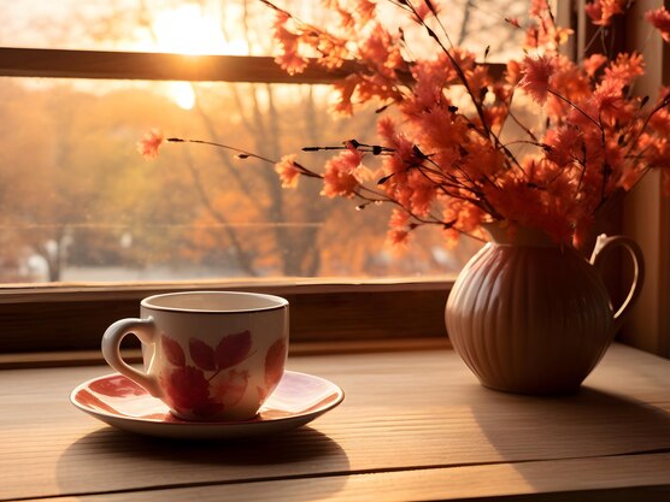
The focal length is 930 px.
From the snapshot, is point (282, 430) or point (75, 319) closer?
point (282, 430)

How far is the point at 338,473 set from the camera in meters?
0.66

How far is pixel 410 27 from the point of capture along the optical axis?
46.9 inches

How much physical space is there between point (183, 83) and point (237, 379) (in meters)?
0.54

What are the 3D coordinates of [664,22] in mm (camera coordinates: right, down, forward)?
(320, -222, 901)

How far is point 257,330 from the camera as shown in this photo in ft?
2.34

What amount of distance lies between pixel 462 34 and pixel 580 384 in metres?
0.52

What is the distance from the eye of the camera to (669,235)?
3.75 feet

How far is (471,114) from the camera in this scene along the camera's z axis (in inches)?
44.1

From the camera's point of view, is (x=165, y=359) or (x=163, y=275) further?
(x=163, y=275)

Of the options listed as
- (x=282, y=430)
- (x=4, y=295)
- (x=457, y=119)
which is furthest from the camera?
(x=4, y=295)

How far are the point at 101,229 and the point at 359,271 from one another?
0.33m

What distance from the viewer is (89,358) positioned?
3.35ft

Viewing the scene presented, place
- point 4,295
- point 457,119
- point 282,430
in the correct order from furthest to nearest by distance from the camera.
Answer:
point 4,295, point 457,119, point 282,430

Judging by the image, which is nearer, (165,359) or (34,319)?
(165,359)

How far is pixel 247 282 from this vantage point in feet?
3.81

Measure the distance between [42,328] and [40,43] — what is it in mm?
332

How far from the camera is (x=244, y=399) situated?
721mm

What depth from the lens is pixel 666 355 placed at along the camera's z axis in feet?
3.73

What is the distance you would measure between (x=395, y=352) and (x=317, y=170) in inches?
10.4

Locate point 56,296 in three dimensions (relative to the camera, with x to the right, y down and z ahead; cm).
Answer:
(-32, 5, 107)

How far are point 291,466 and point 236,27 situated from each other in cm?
66

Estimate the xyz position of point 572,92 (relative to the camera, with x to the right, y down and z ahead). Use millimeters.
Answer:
(234, -156, 913)
